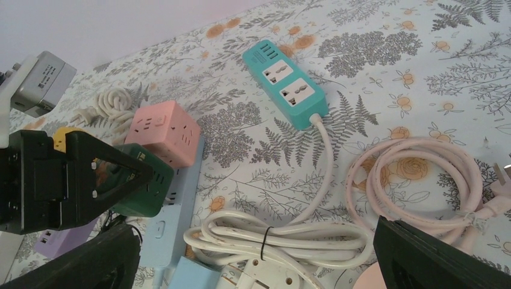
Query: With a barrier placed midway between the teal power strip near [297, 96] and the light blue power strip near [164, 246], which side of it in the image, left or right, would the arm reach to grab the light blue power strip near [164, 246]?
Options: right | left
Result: left
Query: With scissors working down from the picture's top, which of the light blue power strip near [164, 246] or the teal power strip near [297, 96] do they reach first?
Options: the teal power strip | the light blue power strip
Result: the teal power strip
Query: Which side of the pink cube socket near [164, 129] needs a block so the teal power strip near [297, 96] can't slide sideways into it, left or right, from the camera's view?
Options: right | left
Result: right
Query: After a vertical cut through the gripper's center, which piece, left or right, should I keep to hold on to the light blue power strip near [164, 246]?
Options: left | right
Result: left
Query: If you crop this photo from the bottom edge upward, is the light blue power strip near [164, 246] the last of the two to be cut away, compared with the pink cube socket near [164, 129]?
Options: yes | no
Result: no
